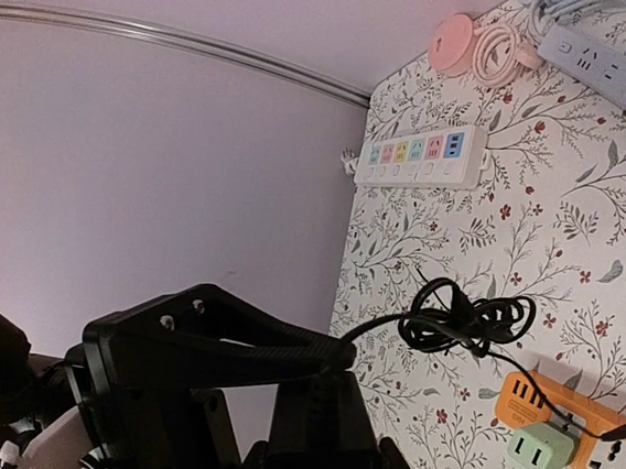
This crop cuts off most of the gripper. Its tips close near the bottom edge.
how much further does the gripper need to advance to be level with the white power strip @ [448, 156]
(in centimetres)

39.9 cm

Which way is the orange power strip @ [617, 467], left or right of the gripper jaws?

right

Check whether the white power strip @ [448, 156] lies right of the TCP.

yes

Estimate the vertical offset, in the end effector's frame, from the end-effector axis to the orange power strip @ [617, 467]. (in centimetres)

12.4 cm down

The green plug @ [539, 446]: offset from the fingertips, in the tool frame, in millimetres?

155 mm right / 120 mm down / 76 mm forward

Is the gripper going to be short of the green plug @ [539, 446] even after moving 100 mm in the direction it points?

no

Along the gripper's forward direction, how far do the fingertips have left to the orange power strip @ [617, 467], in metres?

0.041 m

